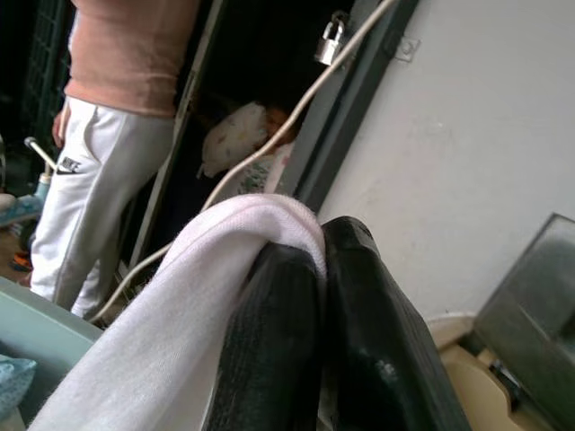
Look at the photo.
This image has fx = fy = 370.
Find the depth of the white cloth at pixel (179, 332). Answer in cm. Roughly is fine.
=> 7 cm
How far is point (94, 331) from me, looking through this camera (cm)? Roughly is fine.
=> 44 cm
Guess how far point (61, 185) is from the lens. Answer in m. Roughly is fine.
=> 0.90 m
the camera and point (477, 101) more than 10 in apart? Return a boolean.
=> true
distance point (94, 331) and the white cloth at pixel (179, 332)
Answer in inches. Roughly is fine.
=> 17 in
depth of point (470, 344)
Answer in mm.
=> 348 mm
